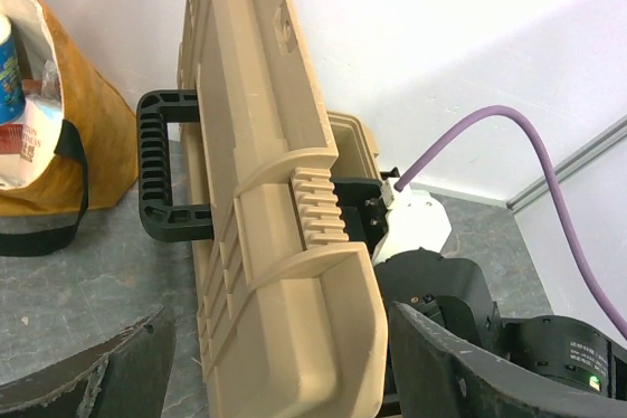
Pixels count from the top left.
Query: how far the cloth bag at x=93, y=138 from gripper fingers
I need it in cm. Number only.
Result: 39.3
